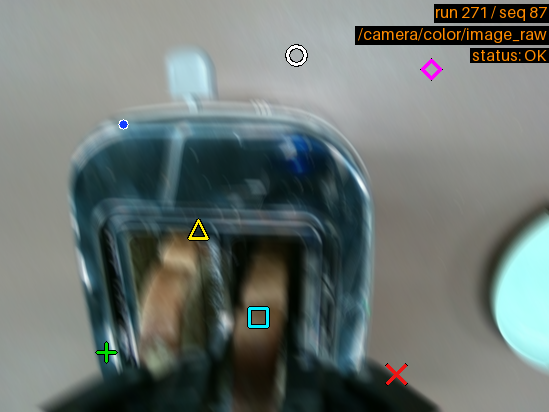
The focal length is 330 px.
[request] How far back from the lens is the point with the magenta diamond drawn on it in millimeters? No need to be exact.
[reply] 288 millimetres
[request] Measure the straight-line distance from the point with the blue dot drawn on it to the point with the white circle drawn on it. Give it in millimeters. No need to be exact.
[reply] 199 millimetres
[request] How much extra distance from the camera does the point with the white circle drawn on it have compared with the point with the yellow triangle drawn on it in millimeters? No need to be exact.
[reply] 139 millimetres
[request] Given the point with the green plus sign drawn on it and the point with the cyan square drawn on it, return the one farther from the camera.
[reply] the point with the green plus sign drawn on it
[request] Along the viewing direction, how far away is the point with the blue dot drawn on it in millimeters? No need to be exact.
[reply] 146 millimetres
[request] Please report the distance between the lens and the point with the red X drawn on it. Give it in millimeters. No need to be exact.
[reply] 393 millimetres
